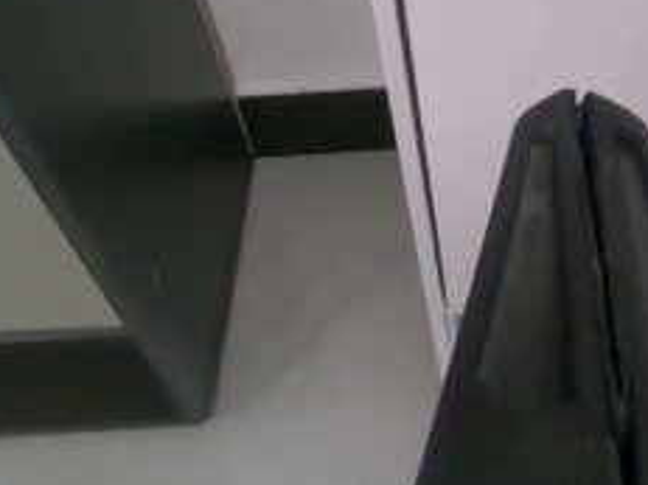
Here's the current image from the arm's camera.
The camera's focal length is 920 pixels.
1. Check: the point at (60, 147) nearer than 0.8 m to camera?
yes
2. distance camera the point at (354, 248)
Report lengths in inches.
21.9
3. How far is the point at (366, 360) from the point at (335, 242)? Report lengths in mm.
82
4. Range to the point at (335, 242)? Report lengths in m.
0.562
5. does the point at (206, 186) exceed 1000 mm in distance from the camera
no
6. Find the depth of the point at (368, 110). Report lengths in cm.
57.0
